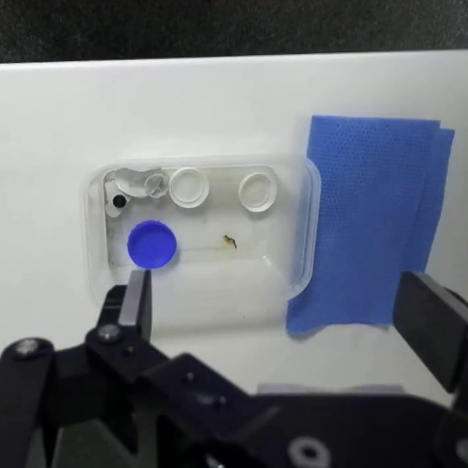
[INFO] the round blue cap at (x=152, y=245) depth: 37.7 cm.
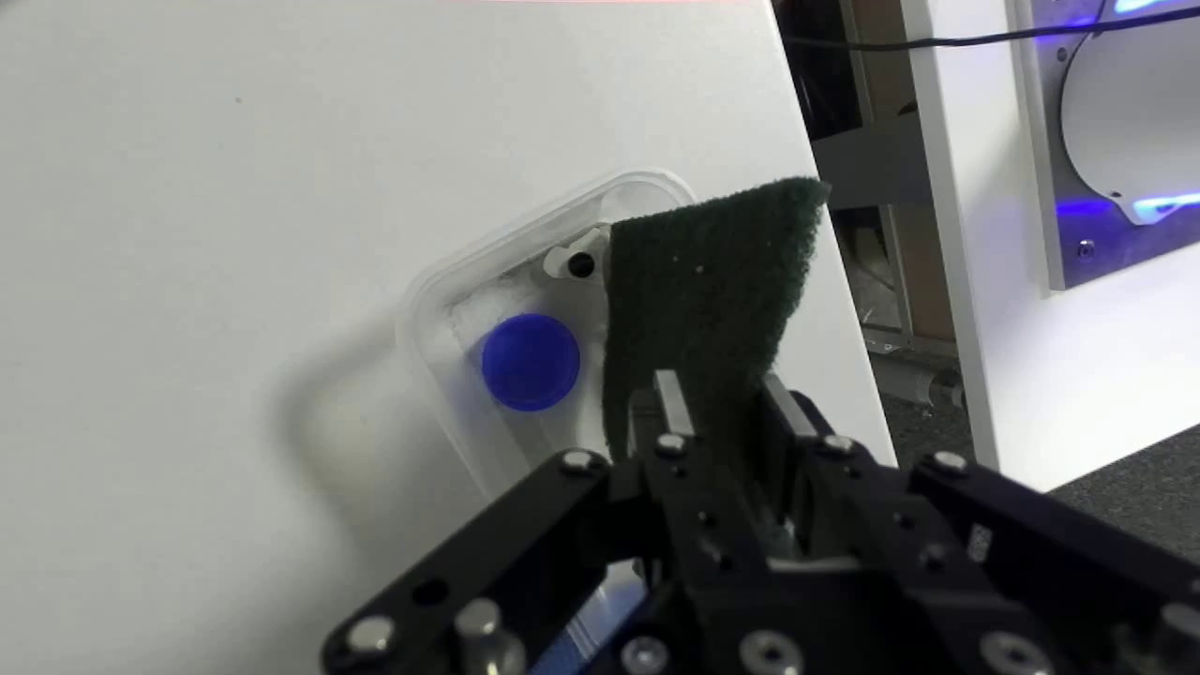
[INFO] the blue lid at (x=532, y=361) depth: 26.9 cm.
